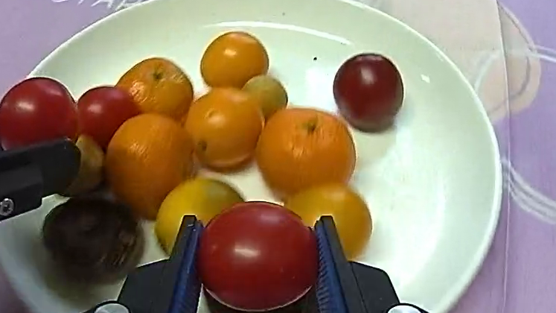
Suppose a light puff of air blows the dark fruit at (366, 88) slightly toward the camera's right. Do the dark fruit at (366, 88) and the orange at (151, 152) end up further apart or closer together? -> further apart
If the camera were level and pointing due south, would the dark fruit at (366, 88) be toward the west or east? -> west
